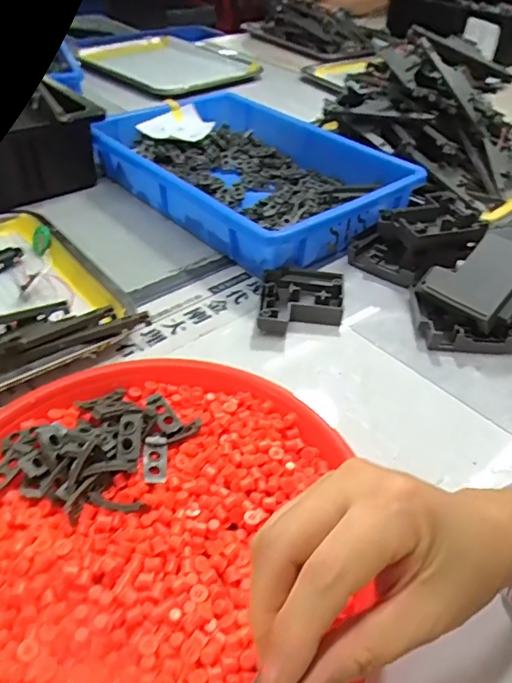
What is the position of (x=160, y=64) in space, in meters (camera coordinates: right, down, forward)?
(-0.218, -0.630, 1.197)

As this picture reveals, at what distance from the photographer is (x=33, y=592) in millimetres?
255

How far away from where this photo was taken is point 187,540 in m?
0.289

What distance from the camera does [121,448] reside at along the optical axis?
31.8 cm

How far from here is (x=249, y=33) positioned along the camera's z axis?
51.81 inches

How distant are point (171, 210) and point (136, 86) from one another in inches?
19.06

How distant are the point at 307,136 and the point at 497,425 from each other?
1.558ft

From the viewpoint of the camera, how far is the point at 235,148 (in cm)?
73.2

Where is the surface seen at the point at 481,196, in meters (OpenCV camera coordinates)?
(0.268, -0.172, 0.625)

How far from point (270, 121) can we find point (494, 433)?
0.537 meters

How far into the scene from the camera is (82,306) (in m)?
0.472

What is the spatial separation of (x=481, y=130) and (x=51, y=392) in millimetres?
590

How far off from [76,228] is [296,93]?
0.618 meters

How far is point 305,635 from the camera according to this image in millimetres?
168

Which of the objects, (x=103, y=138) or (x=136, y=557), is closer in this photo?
(x=136, y=557)

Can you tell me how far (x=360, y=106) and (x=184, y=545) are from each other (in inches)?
23.68

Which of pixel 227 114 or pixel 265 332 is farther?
pixel 227 114

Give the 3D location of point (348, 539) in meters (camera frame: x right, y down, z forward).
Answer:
(0.032, 0.067, 0.179)

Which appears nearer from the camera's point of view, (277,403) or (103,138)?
(277,403)

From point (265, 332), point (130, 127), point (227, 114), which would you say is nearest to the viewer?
point (265, 332)

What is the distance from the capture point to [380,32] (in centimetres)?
128.9

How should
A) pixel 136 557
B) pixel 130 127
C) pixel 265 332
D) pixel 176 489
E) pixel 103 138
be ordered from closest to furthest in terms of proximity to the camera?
pixel 136 557 < pixel 176 489 < pixel 265 332 < pixel 103 138 < pixel 130 127

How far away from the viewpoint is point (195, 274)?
53.1 cm
